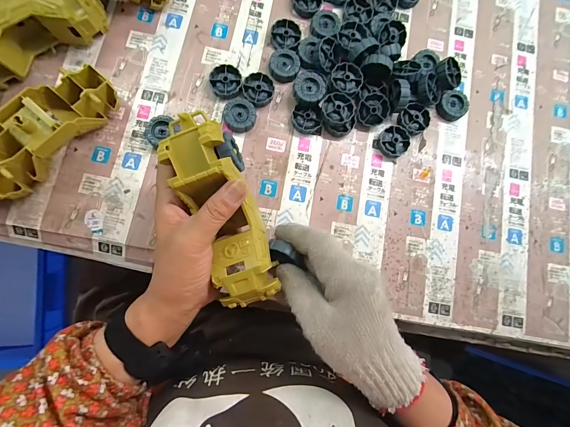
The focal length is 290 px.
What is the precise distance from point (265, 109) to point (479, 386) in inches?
44.30

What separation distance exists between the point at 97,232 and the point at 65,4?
249mm

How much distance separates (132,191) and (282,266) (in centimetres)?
20.0

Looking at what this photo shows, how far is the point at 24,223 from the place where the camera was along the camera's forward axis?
327 millimetres

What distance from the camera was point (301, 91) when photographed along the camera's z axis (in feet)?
1.140

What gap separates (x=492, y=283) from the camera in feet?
1.186

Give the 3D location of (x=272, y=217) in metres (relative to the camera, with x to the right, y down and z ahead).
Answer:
(-0.015, 0.005, 0.345)

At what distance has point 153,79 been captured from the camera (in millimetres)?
357

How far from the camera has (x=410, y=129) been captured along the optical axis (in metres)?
0.370

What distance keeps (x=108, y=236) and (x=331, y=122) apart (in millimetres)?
290

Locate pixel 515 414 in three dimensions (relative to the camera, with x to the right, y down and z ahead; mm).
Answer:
(698, 610, 876)

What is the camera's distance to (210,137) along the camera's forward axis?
0.225 m

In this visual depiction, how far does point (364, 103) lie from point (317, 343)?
28.3cm

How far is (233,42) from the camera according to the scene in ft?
1.213

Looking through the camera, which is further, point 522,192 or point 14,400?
point 522,192

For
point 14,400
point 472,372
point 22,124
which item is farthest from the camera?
point 472,372

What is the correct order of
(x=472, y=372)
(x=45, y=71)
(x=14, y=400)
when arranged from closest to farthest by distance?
(x=14, y=400) → (x=45, y=71) → (x=472, y=372)

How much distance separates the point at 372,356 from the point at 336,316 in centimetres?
4.0

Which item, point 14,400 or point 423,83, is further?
point 423,83

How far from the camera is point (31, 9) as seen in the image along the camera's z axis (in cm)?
30.4

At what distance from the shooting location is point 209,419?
237 millimetres

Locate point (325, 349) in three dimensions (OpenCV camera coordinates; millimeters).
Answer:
(33, 108, 231)

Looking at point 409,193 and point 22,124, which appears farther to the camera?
point 409,193
